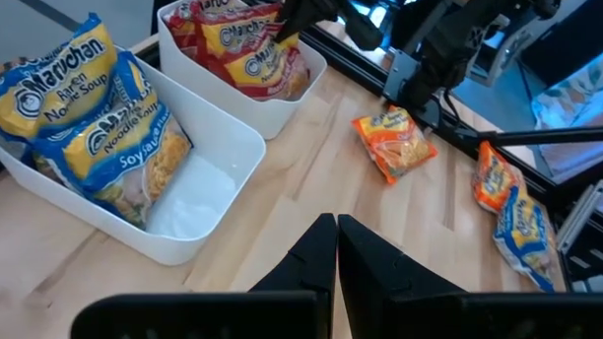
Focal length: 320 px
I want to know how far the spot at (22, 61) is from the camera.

128.8 centimeters.

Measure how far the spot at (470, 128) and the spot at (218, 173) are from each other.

53.2 centimeters.

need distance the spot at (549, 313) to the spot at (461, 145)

67.3 centimeters.

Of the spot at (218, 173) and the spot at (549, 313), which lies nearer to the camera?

The spot at (549, 313).

